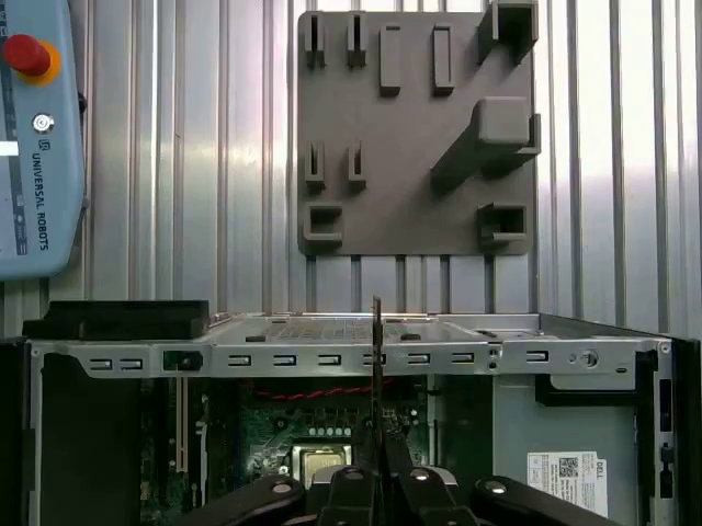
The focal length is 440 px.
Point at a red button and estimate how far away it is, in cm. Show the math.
Location: (27, 57)
Endpoints: (18, 72), (35, 38)
Size in pixels = √((35 - 18)² + (72 - 38)²) = 38 px
Physical size ≈ 2.9 cm
Depth = focal length × physical size / size in pixels = 440 × 2.9 / 38 = 33.6 cm
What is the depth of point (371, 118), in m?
0.388
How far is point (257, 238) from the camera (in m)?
0.383
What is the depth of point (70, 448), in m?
0.242
